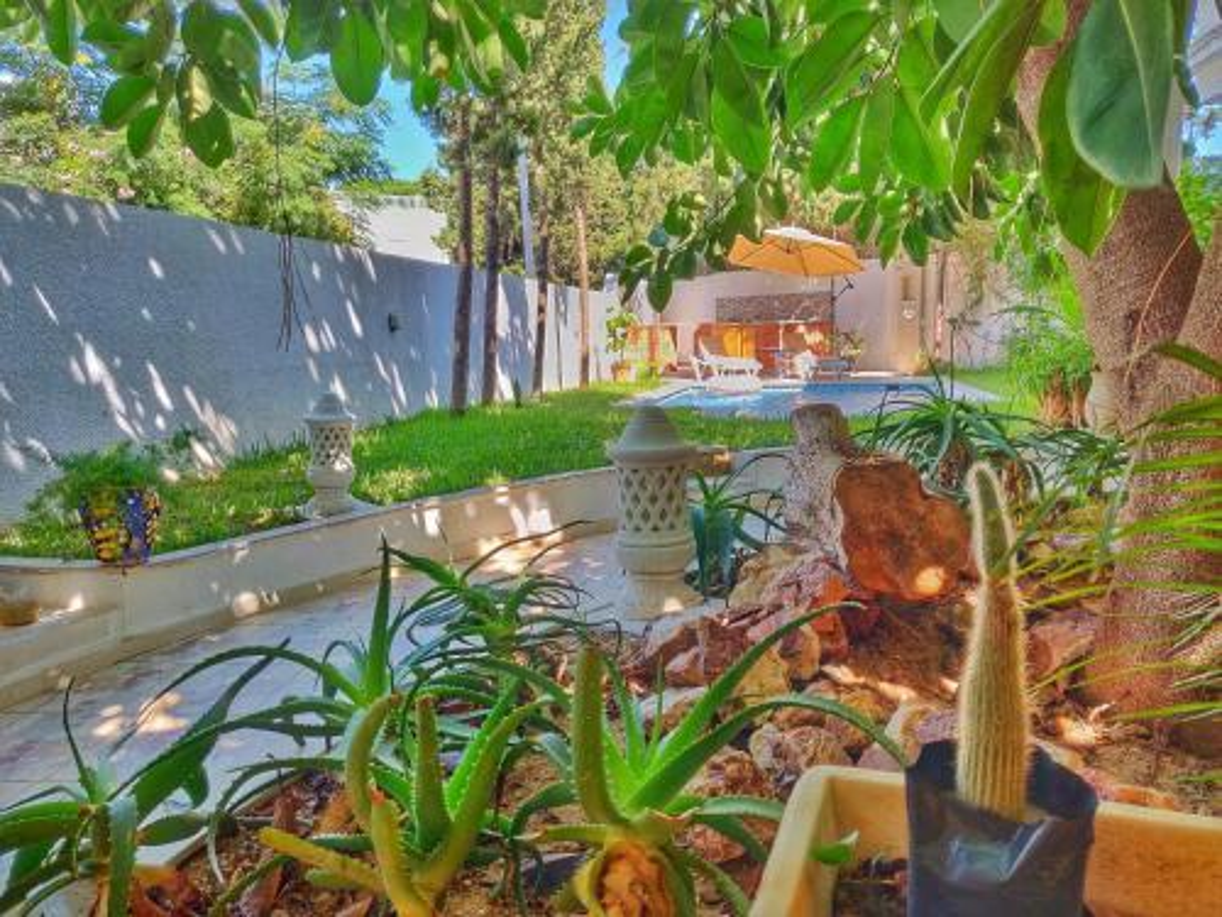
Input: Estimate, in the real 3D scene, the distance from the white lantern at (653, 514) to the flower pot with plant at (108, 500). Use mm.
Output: 2223 mm
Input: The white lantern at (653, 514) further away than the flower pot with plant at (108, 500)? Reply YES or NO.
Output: NO
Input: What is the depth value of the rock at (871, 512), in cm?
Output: 254.2 cm
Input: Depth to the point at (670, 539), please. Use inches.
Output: 141.0 in
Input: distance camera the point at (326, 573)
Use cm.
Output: 526.0 cm
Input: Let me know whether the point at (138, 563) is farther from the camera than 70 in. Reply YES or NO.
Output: YES
